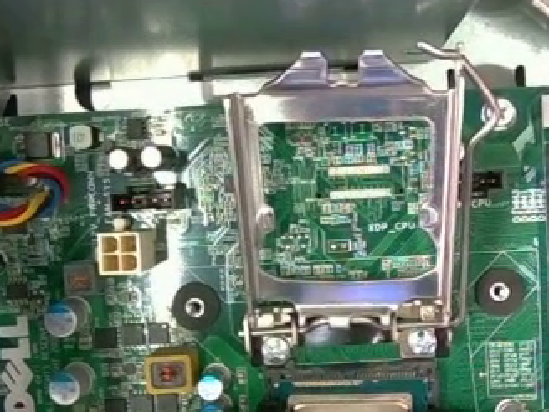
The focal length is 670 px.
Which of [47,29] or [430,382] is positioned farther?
[430,382]

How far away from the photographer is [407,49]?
150 mm

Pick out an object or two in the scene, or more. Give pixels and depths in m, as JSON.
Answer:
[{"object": "green board", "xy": [533, 360], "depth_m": 0.159}]

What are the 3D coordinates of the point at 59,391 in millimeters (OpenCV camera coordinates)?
(-52, 45, 163)

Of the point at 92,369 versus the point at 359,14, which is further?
the point at 92,369

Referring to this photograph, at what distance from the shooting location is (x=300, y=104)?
135 mm

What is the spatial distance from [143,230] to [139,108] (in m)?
0.030

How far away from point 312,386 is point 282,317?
0.061ft

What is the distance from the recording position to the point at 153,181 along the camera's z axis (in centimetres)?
16.5

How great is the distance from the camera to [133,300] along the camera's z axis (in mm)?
169

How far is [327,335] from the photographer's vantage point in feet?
0.524

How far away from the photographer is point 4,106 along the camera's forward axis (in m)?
0.178

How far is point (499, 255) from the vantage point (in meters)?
0.159

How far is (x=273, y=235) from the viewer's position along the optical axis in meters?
0.160

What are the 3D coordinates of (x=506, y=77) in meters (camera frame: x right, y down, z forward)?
(0.060, -0.033, 0.167)

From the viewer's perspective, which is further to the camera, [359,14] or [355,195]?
[355,195]

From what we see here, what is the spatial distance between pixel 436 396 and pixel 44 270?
0.103m

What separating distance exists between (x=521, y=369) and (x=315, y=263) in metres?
0.058
